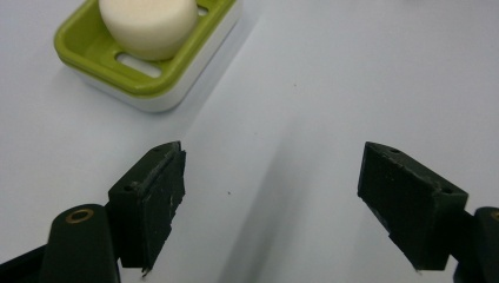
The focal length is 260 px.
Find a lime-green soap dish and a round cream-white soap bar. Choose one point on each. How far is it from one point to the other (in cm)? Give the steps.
Lime-green soap dish: pixel (151, 85), depth ≈ 15.9 cm
Round cream-white soap bar: pixel (150, 25), depth ≈ 16.4 cm
Difference in the image plane ≈ 4.0 cm
Depth difference = 16.4 - 15.9 = 0.5 cm
Total distance = sqrt(difference in the image plane^2 + depth difference^2) = sqrt(4.0^2 + 0.5^2) = 4.0 cm
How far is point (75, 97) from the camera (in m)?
0.196
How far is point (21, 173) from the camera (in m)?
0.174
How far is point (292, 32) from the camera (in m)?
0.226
